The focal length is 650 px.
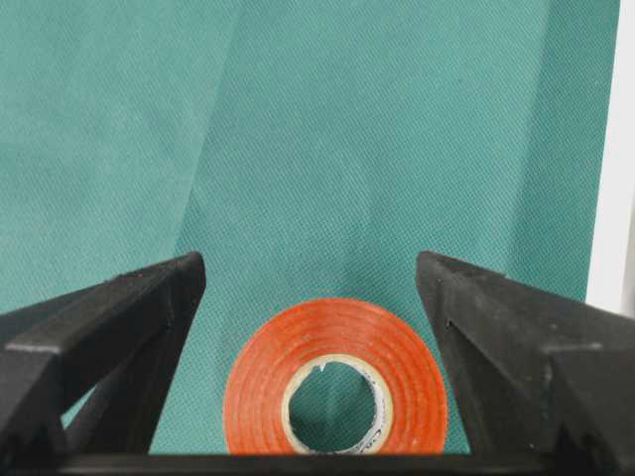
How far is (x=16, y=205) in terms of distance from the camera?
0.757 ft

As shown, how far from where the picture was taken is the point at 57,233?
230 millimetres

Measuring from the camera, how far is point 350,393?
229 millimetres

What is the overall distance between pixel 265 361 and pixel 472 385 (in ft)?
0.326

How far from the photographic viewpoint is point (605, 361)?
0.083 m

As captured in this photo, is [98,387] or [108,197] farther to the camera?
[108,197]

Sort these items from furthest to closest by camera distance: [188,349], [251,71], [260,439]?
[251,71]
[188,349]
[260,439]

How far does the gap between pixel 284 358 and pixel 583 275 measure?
0.391 ft

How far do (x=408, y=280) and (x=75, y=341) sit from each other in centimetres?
16.2

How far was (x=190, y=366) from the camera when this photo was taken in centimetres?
22.6

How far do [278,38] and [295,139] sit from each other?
0.042 m

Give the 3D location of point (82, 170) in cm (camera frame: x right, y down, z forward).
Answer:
(-8.4, -2.8, 23.5)

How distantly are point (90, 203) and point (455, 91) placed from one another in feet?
0.477

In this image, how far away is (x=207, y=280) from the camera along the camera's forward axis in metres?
0.232

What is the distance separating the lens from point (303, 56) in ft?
0.822

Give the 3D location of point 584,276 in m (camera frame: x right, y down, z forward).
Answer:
(0.103, 0.011, 0.244)

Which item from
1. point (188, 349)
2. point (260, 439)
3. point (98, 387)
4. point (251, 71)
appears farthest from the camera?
point (251, 71)

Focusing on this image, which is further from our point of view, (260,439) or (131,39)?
(131,39)

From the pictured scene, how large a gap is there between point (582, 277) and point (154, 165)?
16.6cm

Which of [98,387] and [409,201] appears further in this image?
[409,201]

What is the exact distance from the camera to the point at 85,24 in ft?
0.804

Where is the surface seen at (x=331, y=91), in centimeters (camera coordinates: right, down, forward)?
(0.7, -6.0, 24.9)

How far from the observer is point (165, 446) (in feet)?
0.720
